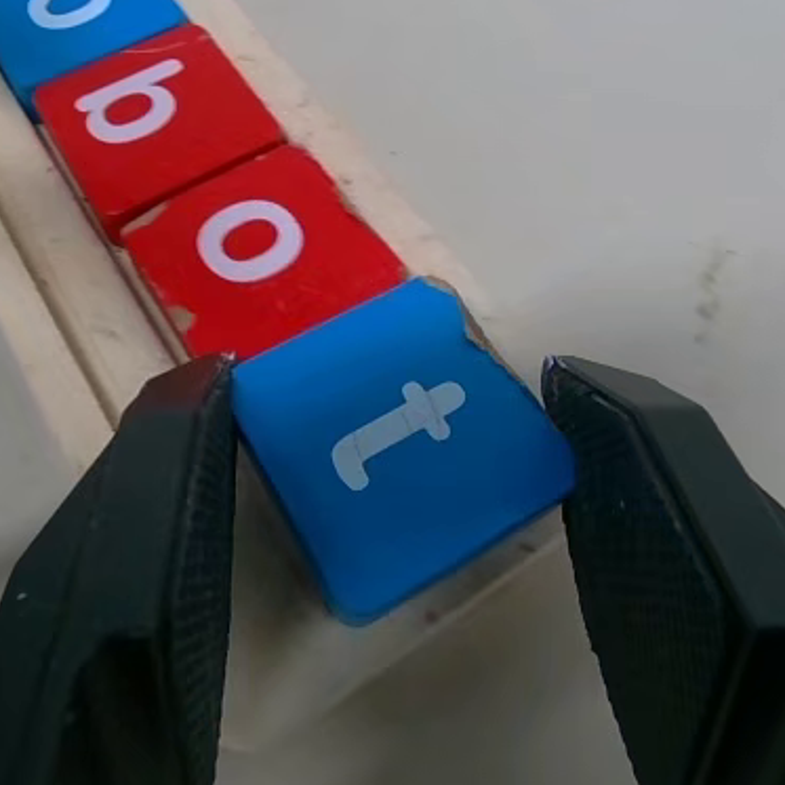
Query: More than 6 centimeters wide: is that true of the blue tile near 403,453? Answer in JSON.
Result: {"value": false}
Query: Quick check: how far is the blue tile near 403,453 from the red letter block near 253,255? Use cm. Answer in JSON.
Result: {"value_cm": 3.8}
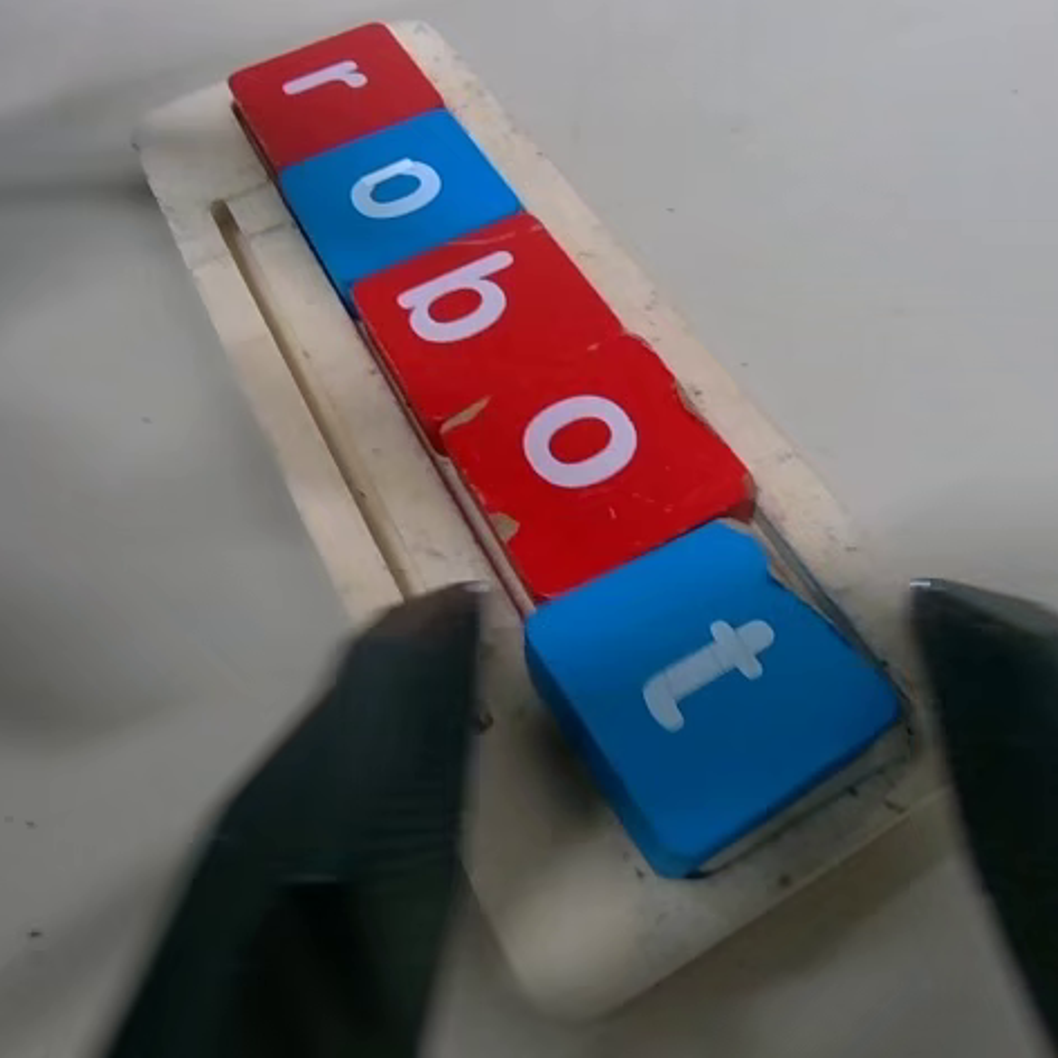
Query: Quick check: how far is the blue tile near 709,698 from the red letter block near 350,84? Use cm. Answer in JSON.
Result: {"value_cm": 13.0}
